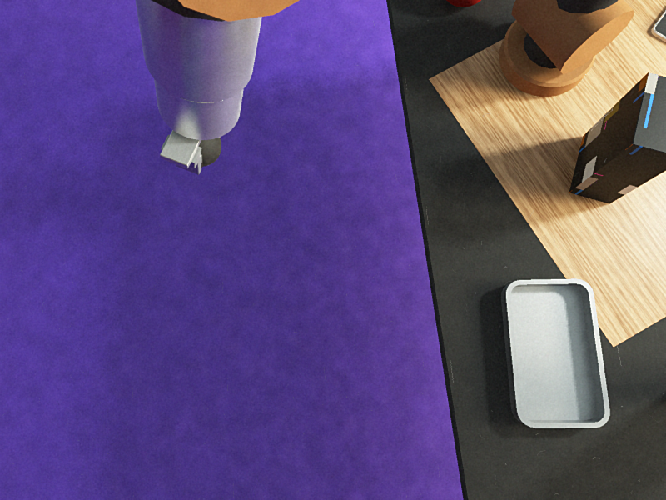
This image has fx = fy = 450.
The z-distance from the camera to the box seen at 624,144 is 54 centimeters.
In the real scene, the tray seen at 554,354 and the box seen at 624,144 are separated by 29 centimeters, point to point.
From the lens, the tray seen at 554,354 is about 63 centimeters away.
